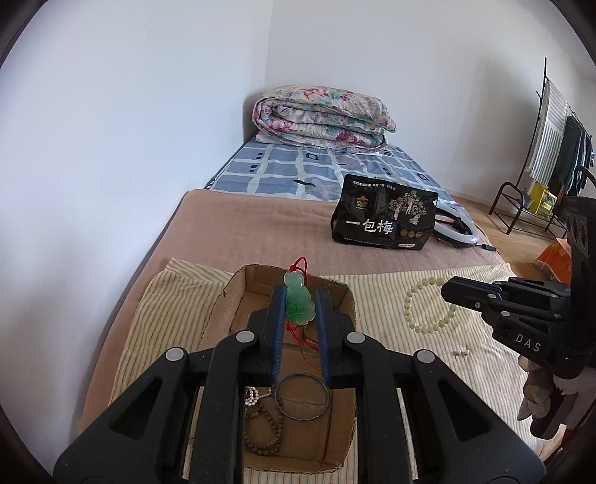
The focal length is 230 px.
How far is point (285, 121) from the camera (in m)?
1.035
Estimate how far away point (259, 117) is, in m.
1.002
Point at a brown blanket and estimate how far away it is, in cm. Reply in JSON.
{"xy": [220, 231], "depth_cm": 48.3}
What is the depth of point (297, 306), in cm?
12.0
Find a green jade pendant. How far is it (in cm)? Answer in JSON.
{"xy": [298, 303], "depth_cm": 12.1}
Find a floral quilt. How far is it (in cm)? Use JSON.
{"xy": [332, 118], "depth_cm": 104.1}
